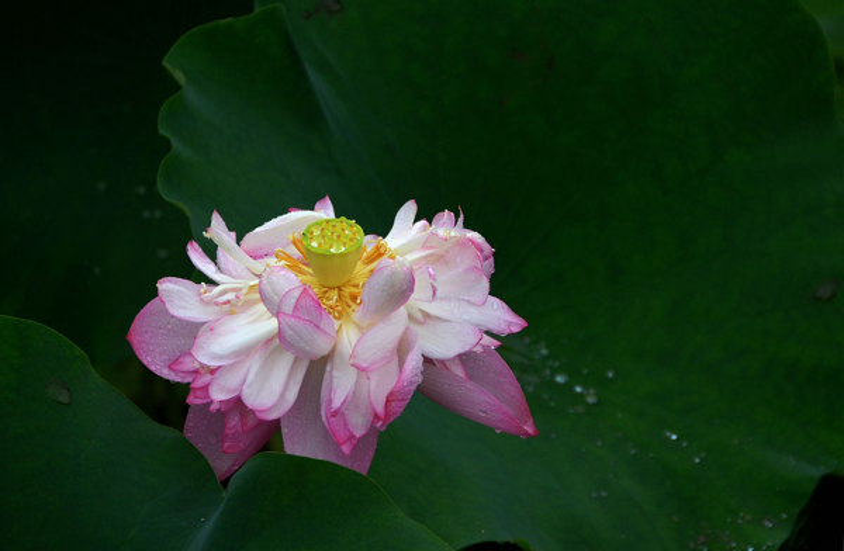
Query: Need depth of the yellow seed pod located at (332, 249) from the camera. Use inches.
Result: 16.3 in
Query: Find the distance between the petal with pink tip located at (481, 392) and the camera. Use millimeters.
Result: 416 mm
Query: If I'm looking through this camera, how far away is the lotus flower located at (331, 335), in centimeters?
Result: 39.8 cm
